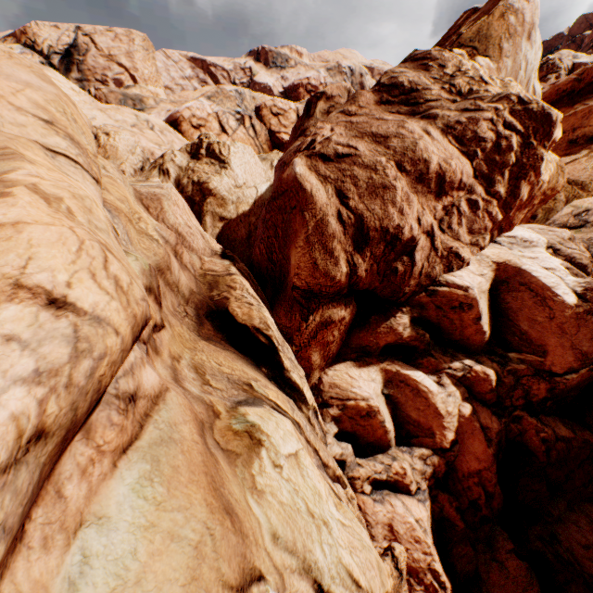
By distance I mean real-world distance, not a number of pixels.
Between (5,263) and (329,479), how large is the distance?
368 inches

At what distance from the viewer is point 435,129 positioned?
14.6 meters

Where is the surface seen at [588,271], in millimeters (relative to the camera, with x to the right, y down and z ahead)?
(14535, -1221, 14742)

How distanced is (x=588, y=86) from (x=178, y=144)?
4496 centimetres

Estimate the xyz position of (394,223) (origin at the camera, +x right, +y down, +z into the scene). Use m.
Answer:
(4.19, -3.12, 12.71)

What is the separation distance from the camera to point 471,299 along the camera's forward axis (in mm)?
12438

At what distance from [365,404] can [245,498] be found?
7.96 m

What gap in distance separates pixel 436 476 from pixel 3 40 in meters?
117

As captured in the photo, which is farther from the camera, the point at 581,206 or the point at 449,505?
the point at 581,206

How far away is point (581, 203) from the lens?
63.8 ft

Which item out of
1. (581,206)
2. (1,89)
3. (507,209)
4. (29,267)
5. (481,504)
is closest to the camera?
(29,267)

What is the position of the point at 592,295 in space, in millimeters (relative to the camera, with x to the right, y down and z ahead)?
(11583, -54, 11602)

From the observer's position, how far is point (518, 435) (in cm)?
1264

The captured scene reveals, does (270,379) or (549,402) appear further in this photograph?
(549,402)

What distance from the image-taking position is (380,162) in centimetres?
1340

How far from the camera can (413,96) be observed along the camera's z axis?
1631 cm

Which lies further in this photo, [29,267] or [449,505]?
[449,505]

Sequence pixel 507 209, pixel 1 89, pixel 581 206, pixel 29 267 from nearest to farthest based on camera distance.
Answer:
pixel 29 267 < pixel 1 89 < pixel 507 209 < pixel 581 206

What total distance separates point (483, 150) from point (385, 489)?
52.7 ft

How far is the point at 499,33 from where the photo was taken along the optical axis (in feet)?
80.6

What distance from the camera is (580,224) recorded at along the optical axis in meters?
19.5

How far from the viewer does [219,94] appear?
145 feet

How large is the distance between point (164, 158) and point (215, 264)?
14.5 m
